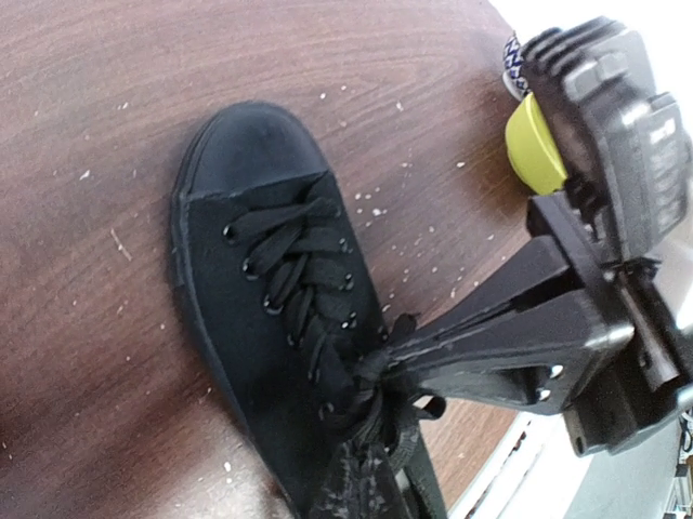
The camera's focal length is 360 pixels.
1. At what distance from the camera does the point at (280, 223) appear? Reply in plain English.
Depth: 14.4 centimeters.
2. What's the camera's distance to the point at (633, 340)? Reply in plain English.
That's 9.3 centimeters.
3. Tell me how far into the scene the point at (343, 307) sits, measured from the camera. Reply in plain English.
Roughly 13.9 centimeters from the viewpoint.
4. Kindly provide the distance between the point at (630, 341) and the point at (271, 66). Reply in plain English.
That's roughly 25.1 centimeters.
5. Which one's nearer, the point at (271, 66) or the point at (142, 376)? Reply in plain English.
The point at (142, 376), I think.
